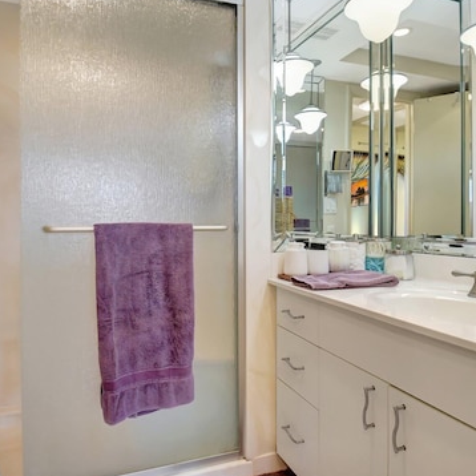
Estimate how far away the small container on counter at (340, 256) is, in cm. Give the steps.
Edges: (339, 240), (339, 271)
True size ≈ 12.8 cm
Apparent size = 271 - 240 = 31 px
Focal length ≈ 360 px
Distance from the camera = focal length · true size / apparent size = 360 · 12.8 / 31 = 148.6 cm
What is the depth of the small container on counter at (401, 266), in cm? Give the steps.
Edges: (400, 249), (400, 280)
True size ≈ 12.3 cm
Apparent size = 280 - 249 = 31 px
Distance from the camera = focal length · true size / apparent size = 360 · 12.3 / 31 = 142.8 cm
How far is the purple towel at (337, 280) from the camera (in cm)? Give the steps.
Edges: (293, 283), (396, 277)
True size ≈ 37.4 cm
Apparent size = √((396 - 293)² + (283 - 277)²) = 103 px
Distance from the camera = focal length · true size / apparent size = 360 · 37.4 / 103 = 130.7 cm
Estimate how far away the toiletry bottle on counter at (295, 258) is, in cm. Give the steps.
Edges: (295, 241), (295, 275)
True size ≈ 13.9 cm
Apparent size = 275 - 241 = 34 px
Distance from the camera = focal length · true size / apparent size = 360 · 13.9 / 34 = 147.2 cm
